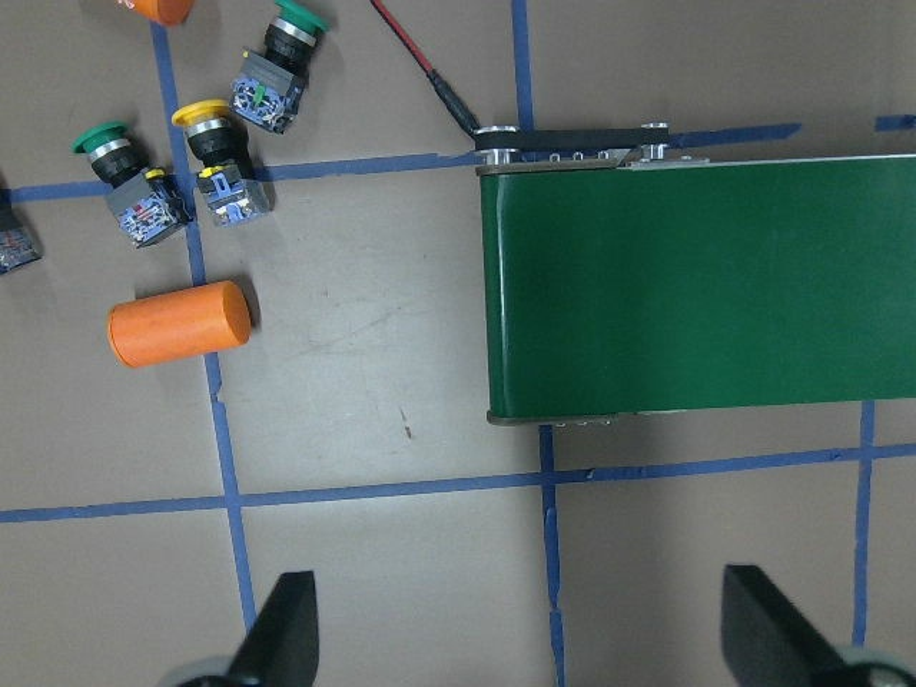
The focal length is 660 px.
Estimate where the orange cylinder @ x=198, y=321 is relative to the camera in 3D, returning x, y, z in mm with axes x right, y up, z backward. (-172, 16, -434)
